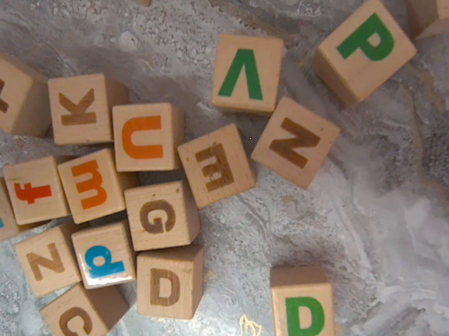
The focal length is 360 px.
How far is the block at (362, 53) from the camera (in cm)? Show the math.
True span ≈ 2.9 cm
Edge pixels: (339, 26), (386, 80)
Span in pixels = √((386 − 339)² + (80 − 26)²) = 72 px
Depth = focal length × true span ÷ span in pixels = 360 × 2.9 ÷ 72 = 14.5 cm
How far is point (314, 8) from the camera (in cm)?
17.8
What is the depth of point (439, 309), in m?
0.192
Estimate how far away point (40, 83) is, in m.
0.178
